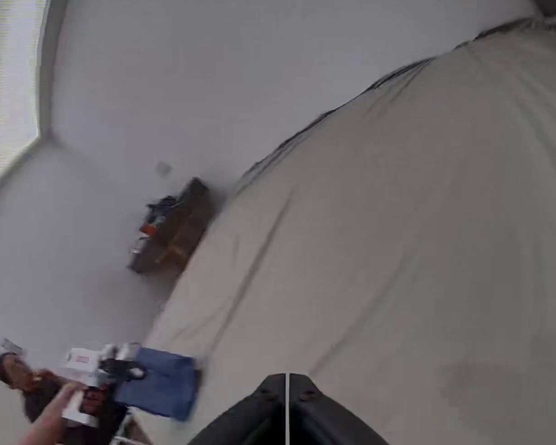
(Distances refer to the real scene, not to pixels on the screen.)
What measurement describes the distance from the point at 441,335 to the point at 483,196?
9.08 inches

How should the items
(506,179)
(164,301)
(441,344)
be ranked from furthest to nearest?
(164,301)
(506,179)
(441,344)

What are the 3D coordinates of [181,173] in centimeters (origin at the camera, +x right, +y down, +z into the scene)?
(-74.8, -40.1, 193.0)

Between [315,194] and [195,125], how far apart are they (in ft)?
3.82

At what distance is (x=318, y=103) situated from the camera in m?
1.24

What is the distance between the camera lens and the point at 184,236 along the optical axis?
1719 mm

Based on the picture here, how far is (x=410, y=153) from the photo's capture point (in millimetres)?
534

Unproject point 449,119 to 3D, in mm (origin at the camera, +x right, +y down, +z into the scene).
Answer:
(400, -266, 510)

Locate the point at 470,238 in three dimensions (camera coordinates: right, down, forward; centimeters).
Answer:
(26.9, 1.1, 30.0)

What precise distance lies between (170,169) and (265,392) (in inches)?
81.82

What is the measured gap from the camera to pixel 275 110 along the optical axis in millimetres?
1340

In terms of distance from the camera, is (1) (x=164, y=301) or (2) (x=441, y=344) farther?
(1) (x=164, y=301)

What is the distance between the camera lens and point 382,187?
52.8 cm

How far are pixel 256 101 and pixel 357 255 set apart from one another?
3.828 feet

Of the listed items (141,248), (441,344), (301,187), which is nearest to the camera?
(441,344)

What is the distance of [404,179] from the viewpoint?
49.3 cm

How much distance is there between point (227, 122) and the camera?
147.7 centimetres

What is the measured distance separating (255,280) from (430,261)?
442 millimetres

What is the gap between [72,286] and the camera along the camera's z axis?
1817 mm

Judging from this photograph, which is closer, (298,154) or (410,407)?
(410,407)

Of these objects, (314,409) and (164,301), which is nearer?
(314,409)

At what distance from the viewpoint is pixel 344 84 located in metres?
1.12

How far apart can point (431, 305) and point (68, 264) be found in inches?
103.82
